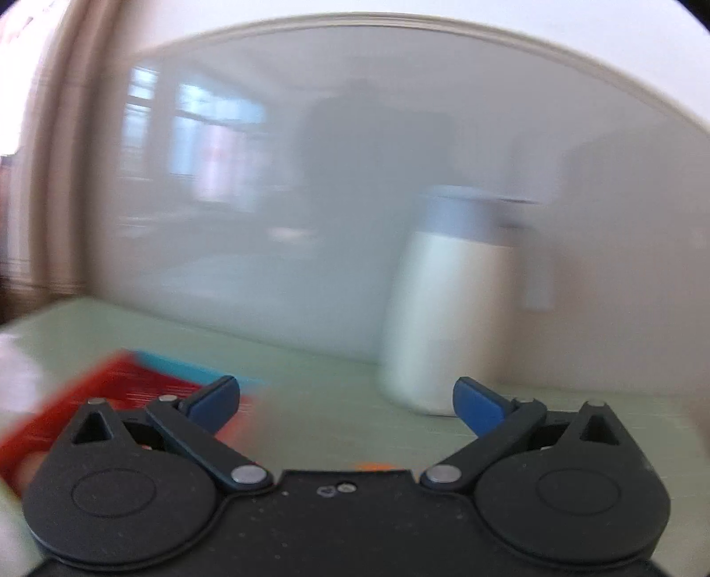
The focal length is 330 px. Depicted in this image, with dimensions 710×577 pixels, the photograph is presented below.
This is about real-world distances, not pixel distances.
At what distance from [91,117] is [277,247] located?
1.923ft

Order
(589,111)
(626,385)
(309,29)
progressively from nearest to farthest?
(589,111) < (309,29) < (626,385)

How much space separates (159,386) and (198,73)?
20.28 inches

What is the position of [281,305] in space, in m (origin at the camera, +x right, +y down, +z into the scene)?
(-0.103, 0.004, 0.503)

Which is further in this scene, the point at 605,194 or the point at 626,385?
the point at 626,385

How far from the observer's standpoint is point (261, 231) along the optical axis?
48.3 cm

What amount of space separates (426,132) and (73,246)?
2.456 ft

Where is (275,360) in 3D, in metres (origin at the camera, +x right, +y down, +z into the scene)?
(-0.103, 0.082, 0.455)

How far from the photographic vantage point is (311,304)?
0.494 meters

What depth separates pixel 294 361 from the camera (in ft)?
1.516

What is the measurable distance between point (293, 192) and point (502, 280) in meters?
0.311

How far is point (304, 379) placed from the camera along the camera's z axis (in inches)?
16.55

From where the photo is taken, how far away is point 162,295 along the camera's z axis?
54.5 cm

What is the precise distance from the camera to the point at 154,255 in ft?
1.739

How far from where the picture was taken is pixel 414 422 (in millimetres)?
353

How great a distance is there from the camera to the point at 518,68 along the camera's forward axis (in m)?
0.346

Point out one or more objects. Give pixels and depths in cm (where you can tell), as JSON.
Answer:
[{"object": "orange fruit", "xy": [375, 465]}, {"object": "grey lid", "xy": [460, 215], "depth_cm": 31.9}, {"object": "glossy wall", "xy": [310, 199], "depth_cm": 45.7}, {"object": "red box", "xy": [111, 391], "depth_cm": 27.8}]

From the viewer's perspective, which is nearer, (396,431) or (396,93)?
(396,431)
